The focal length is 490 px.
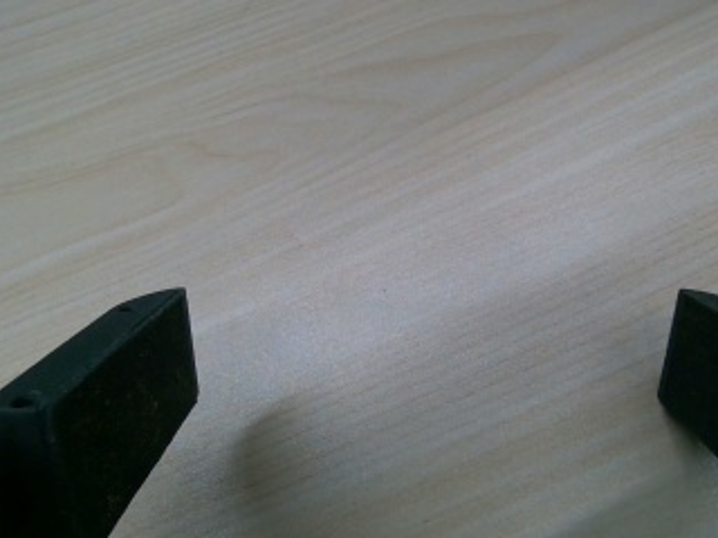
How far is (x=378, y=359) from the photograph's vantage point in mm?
143

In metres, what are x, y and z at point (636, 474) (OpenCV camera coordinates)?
(0.071, 0.053, 0.121)

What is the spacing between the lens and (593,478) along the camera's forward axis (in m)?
0.12

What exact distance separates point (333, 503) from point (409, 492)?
0.81 inches

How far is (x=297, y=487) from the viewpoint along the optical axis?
132 millimetres

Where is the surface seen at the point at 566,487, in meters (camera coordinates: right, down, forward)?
(0.053, 0.056, 0.122)

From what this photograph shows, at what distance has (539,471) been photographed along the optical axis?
124 millimetres

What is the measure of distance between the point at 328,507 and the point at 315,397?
0.03 metres

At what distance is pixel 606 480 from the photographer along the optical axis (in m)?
0.12

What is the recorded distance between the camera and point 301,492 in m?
0.13

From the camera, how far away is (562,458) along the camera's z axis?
0.409 feet

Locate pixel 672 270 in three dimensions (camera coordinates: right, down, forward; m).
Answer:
(0.093, 0.000, 0.140)

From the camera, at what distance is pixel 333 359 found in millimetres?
144

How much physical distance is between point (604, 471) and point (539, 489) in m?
0.02

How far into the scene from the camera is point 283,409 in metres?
0.14

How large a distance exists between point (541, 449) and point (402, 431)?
1.46 inches
